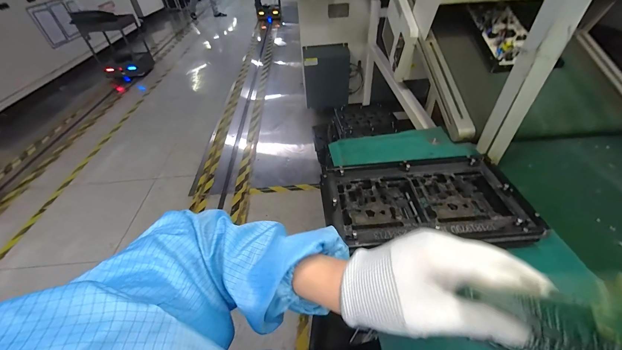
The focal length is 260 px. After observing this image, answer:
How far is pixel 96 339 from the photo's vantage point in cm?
13.6

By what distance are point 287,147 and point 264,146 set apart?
0.657ft

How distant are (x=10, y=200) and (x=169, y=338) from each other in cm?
241.4

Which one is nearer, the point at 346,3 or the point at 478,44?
the point at 478,44

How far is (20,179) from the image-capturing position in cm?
183.4

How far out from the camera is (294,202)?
147.2 centimetres

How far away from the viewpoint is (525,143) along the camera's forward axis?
2.082ft

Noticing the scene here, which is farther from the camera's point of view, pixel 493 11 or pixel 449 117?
pixel 493 11

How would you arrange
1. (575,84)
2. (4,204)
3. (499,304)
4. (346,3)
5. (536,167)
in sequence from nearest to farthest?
(499,304) → (536,167) → (575,84) → (346,3) → (4,204)

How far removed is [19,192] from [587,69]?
2.878 meters

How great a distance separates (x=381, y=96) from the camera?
1525 mm

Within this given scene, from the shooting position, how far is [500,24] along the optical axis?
75.1cm

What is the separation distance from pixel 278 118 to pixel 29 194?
1.745 metres

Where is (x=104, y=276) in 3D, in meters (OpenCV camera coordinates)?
(-0.175, 0.086, 0.223)

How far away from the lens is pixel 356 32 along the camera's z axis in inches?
63.78

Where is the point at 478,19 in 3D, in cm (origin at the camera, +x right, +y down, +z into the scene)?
(49.3, -45.8, 77.5)

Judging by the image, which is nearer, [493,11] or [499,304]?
[499,304]

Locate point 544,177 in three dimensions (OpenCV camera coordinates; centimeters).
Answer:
(51.4, 0.6, 57.9)

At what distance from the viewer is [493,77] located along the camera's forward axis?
670 mm

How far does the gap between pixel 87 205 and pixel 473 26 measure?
7.021 feet

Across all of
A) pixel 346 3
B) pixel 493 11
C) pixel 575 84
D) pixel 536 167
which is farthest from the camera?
pixel 346 3

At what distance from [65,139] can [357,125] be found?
97.07 inches

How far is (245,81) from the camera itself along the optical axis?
270.6 cm
